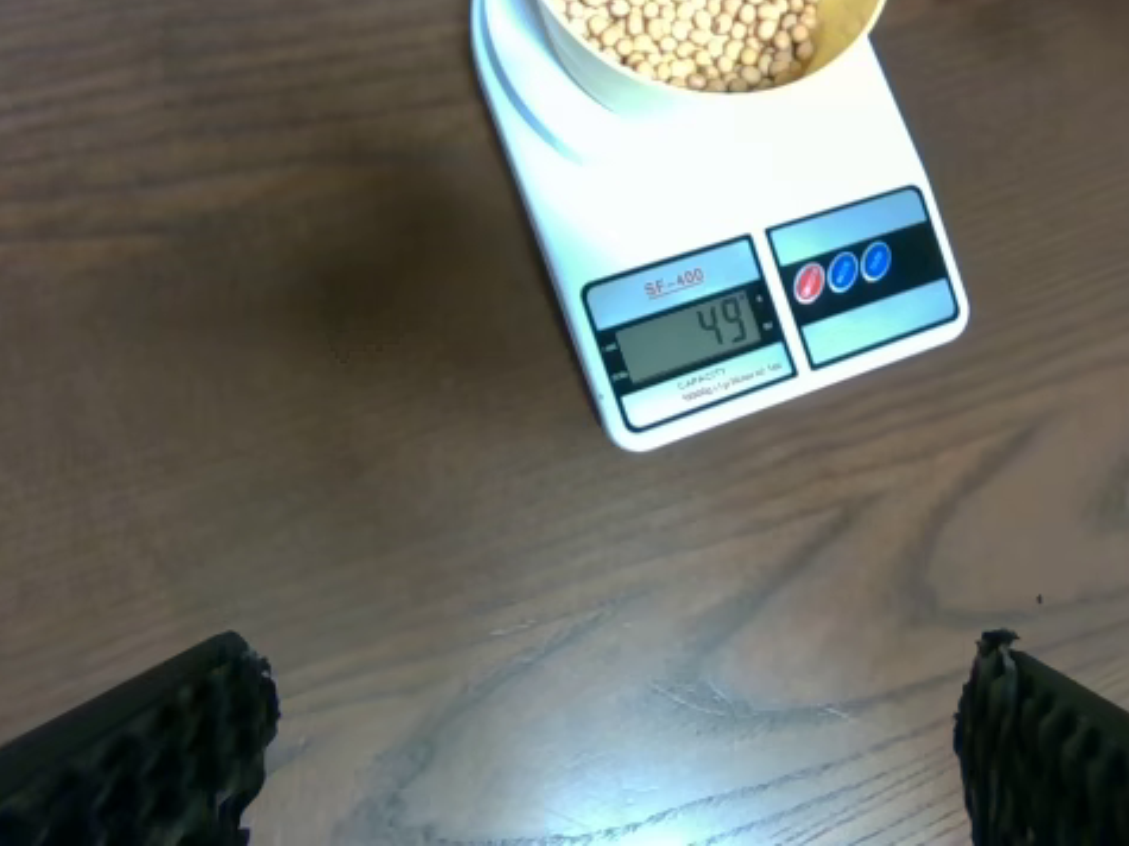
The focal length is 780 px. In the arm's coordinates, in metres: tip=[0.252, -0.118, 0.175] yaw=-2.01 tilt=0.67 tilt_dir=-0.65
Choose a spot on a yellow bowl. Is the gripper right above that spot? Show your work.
Yellow bowl: pixel (623, 89)
Spot straight below the gripper: (540, 615)
Offset right in the image ~ 0.016 m
Offset up in the image ~ 0.158 m
Image right, in the arm's axes = (cos(yaw), sin(yaw)) = (cos(-2.01), sin(-2.01)) = (-0.425, -0.905)
Image up, in the arm's axes = (-sin(yaw), cos(yaw)) = (0.905, -0.425)
Move = offset right * image right + offset up * image up = 0.016 * (-0.425, -0.905) + 0.158 * (0.905, -0.425) = (0.136, -0.082) m
Goal = tip + move = (0.252, -0.118) + (0.136, -0.082) = (0.388, -0.200) m
Distance to move = sqrt(0.136**2 + (-0.082)**2) = 0.159 m
Lined up (within 0.02 m)? 0.159 >= 0.02, so no
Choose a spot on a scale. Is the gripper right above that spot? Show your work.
Scale: pixel (740, 224)
Spot straight below the gripper: (540, 615)
Offset right in the image ~ 0.067 m
Offset up in the image ~ 0.140 m
Image right, in the arm's axes = (cos(yaw), sin(yaw)) = (cos(-2.01), sin(-2.01)) = (-0.425, -0.905)
Image up, in the arm's axes = (-sin(yaw), cos(yaw)) = (0.905, -0.425)
Move = offset right * image right + offset up * image up = 0.067 * (-0.425, -0.905) + 0.140 * (0.905, -0.425) = (0.098, -0.120) m
Goal = tip + move = (0.252, -0.118) + (0.098, -0.120) = (0.350, -0.238) m
Distance to move = sqrt(0.098**2 + (-0.120)**2) = 0.155 m
Lined up (within 0.02 m)? 0.155 >= 0.02, so no
